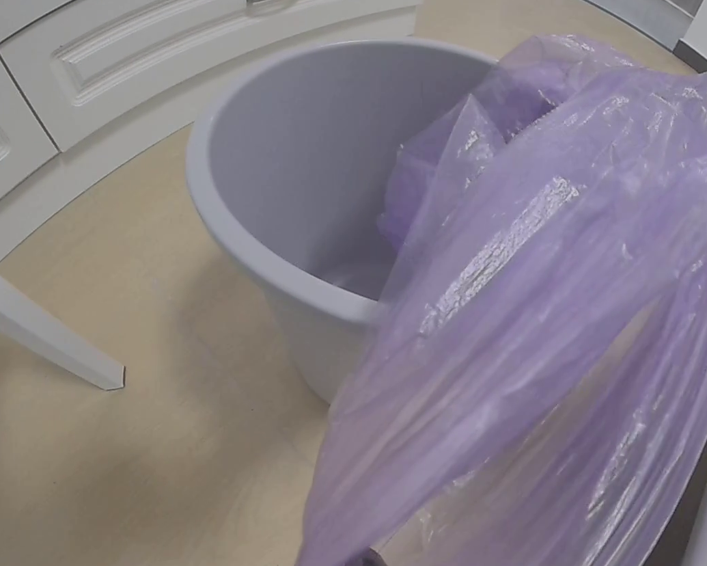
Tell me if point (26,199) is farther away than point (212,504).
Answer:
Yes
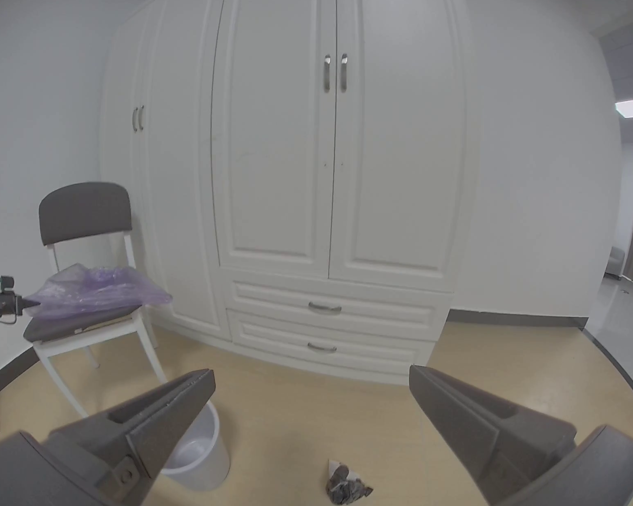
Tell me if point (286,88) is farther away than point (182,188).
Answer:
No
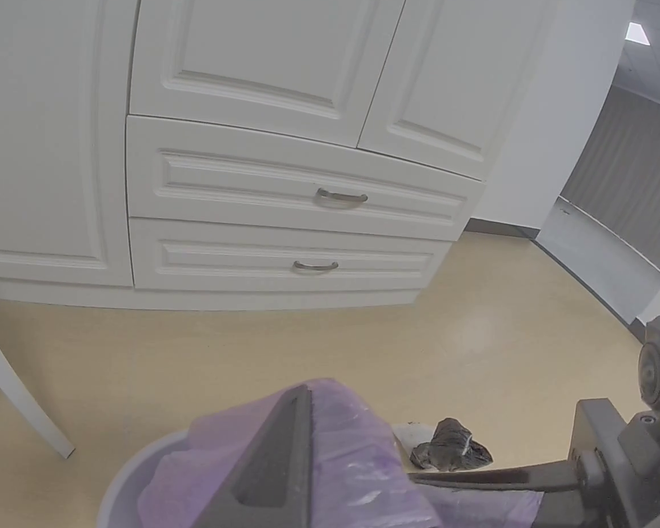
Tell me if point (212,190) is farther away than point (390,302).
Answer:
No
